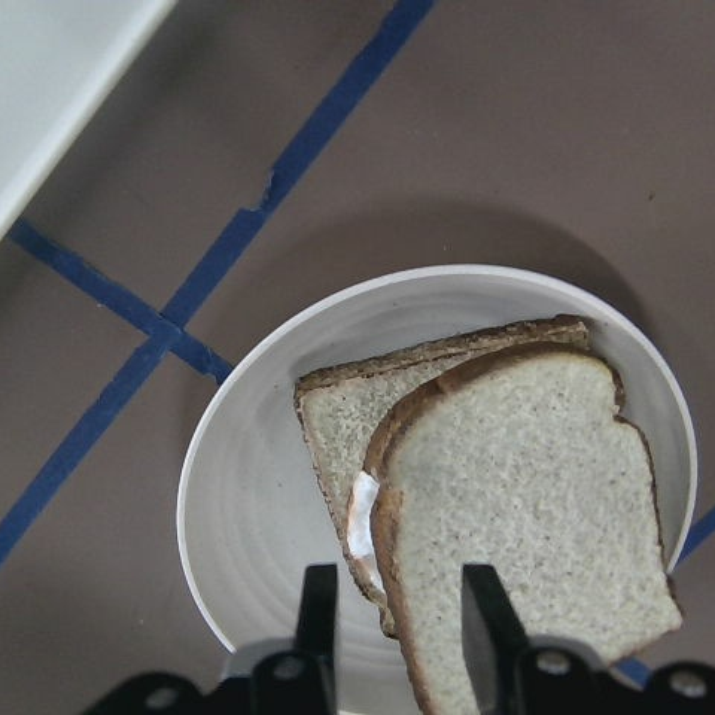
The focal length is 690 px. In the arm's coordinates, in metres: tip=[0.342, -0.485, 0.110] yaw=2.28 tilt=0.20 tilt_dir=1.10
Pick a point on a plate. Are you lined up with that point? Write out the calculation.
Plate: at (253, 525)
Going straight down, the gripper lands at: (366, 465)
Offset right in the picture ~ -0.042 m
Offset up in the picture ~ -0.042 m
Picture right, in the arm's axes = (cos(yaw), sin(yaw)) = (cos(2.28), sin(2.28)) = (-0.651, 0.759)
Picture up, in the arm's axes = (-sin(yaw), cos(yaw)) = (-0.759, -0.651)
Move = offset right * picture right + offset up * picture up = -0.042 * (-0.651, 0.759) + (-0.042) * (-0.759, -0.651) = (0.059, -0.005) m
New position = tip + move = (0.342, -0.485) + (0.059, -0.005) = (0.401, -0.490) m
Distance to move = sqrt(0.059**2 + (-0.005)**2) = 0.059 m
Lined up (within 0.02 m)? 0.059 >= 0.02, so no
